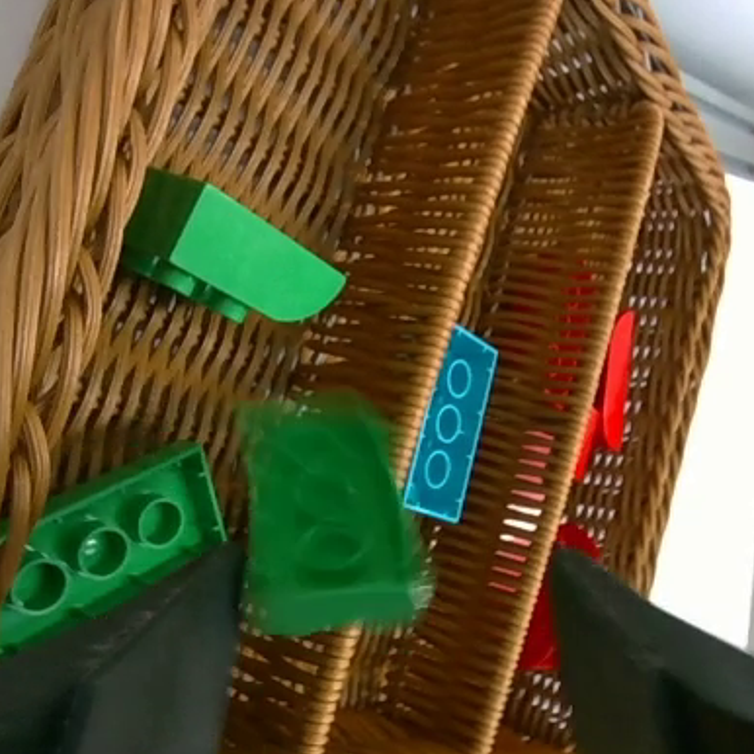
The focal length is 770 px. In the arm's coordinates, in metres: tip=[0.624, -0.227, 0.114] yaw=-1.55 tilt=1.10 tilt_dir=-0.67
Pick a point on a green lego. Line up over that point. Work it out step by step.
Green lego: pixel (192, 239)
Where the gripper would land: (184, 520)
Gap right in the picture ~ -0.010 m
Gap up in the picture ~ 0.064 m
Picture right, in the arm's axes = (cos(yaw), sin(yaw)) = (cos(-1.55), sin(-1.55)) = (0.021, -1.000)
Picture up, in the arm's axes = (-sin(yaw), cos(yaw)) = (1.000, 0.021)
Move = gap right * picture right + gap up * picture up = -0.010 * (0.021, -1.000) + 0.064 * (1.000, 0.021) = (0.064, 0.011) m
New position = tip + move = (0.624, -0.227) + (0.064, 0.011) = (0.688, -0.216) m
Length of the move = sqrt(0.064**2 + 0.011**2) = 0.065 m
Already lined up (within 0.02 m)? 0.065 >= 0.02, so no
